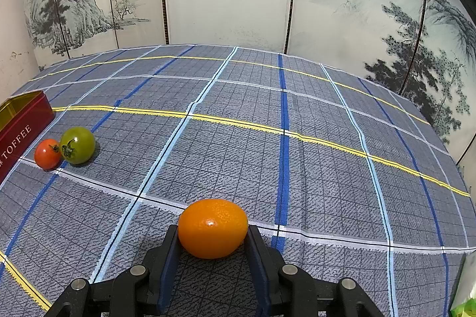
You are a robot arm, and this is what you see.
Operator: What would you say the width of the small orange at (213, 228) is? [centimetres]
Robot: 3.7 cm.
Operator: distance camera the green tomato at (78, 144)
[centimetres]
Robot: 15.1 cm.
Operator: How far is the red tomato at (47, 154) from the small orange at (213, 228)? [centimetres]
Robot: 17.8 cm.
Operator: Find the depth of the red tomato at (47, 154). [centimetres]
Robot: 15.3 cm.
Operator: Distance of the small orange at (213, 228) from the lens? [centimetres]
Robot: 9.9 cm.
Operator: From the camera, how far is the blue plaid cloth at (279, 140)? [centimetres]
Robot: 18.6 cm.
